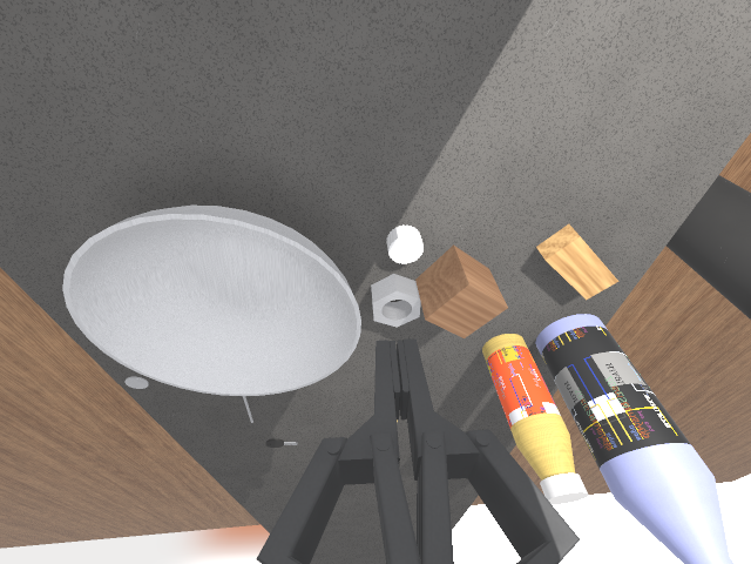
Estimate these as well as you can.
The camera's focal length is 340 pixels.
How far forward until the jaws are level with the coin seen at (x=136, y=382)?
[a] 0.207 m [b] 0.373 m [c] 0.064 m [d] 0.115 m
d

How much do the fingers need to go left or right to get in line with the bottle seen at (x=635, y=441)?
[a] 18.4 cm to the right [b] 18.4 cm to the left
a

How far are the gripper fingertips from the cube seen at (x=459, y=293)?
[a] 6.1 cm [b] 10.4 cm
b

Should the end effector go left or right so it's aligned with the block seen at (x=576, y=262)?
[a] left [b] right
b

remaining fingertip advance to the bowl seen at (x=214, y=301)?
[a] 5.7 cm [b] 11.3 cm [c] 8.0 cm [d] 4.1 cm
b

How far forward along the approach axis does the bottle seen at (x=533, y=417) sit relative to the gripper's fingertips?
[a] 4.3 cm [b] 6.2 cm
a

